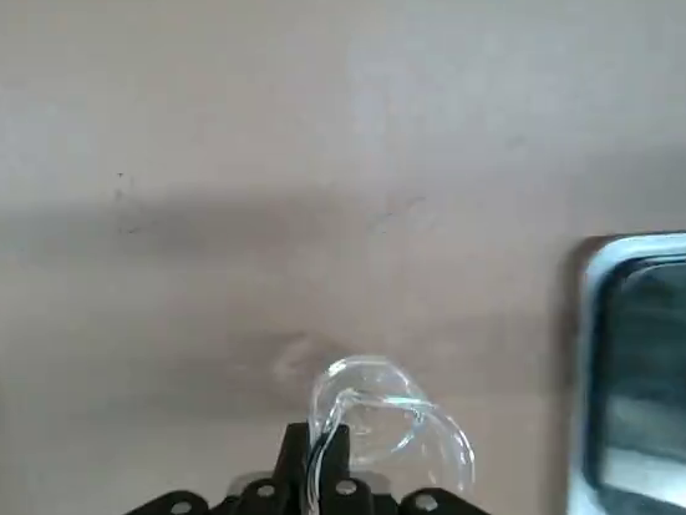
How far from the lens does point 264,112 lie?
0.754 feet

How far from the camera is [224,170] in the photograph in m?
0.235

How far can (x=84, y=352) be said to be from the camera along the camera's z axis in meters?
0.252

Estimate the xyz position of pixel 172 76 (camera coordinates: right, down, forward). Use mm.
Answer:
(-79, -84, 227)

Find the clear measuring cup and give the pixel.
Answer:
(390, 435)

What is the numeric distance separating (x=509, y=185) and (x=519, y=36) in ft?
0.221

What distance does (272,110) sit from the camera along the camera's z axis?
23.0 centimetres

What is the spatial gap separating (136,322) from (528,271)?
0.668 feet

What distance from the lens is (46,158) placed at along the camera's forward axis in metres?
0.233

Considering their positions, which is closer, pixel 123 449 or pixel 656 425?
pixel 656 425

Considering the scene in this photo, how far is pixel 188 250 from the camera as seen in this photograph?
0.242 m

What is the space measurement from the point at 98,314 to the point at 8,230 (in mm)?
60

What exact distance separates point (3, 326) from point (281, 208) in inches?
6.25

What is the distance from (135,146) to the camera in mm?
233

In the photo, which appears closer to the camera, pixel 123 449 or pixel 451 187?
pixel 451 187

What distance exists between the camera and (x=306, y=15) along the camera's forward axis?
0.727 feet

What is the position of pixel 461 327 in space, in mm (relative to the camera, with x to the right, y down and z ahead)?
(62, 37, 250)
